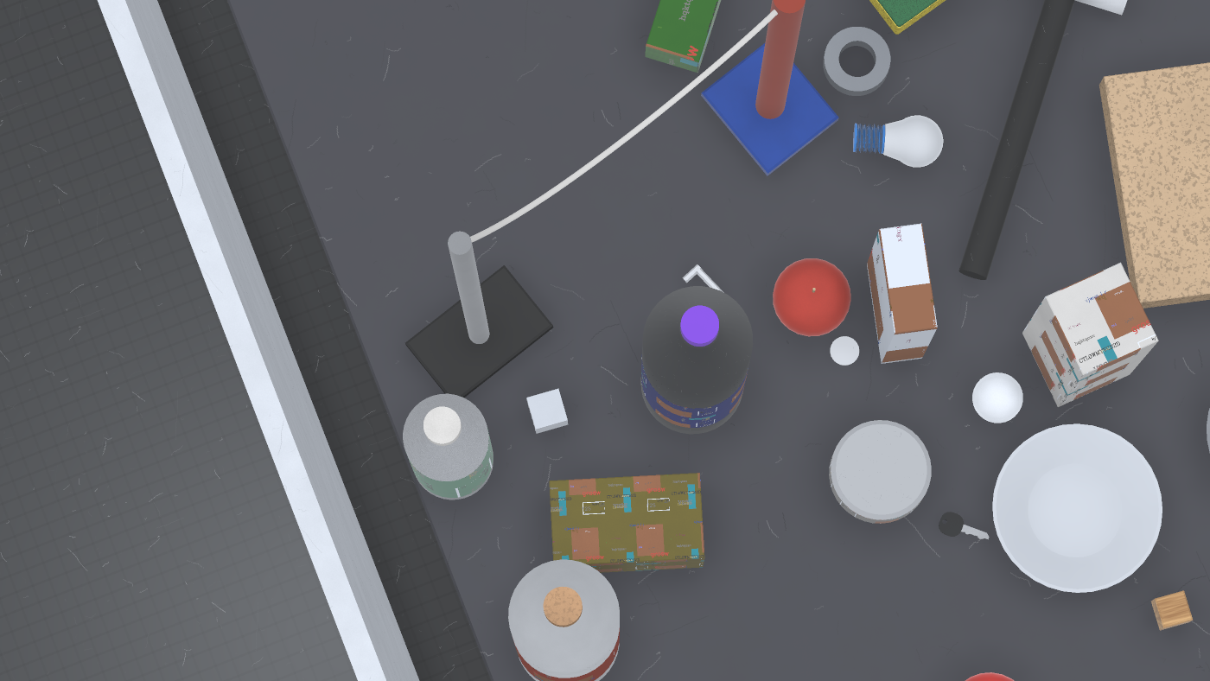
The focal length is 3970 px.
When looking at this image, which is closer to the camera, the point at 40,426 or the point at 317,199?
the point at 317,199

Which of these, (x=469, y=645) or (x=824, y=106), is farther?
(x=469, y=645)

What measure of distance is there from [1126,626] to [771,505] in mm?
317

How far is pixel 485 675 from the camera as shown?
4175 mm

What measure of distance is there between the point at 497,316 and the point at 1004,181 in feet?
1.472

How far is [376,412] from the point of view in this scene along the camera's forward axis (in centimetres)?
421.9

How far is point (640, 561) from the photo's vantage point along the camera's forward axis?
3.293 metres

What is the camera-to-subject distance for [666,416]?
3.327 m

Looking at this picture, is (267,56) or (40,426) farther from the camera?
(40,426)

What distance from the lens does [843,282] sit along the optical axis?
3357mm

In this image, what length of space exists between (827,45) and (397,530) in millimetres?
992

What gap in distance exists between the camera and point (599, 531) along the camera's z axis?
329.6 centimetres

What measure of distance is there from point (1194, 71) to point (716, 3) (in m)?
0.413

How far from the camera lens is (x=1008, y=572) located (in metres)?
3.367

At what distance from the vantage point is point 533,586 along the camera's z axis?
3109 millimetres

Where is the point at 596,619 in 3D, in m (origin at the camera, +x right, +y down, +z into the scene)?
(-0.006, 0.217, 3.096)

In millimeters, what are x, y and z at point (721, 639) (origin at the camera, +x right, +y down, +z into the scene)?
(98, 253, 3359)
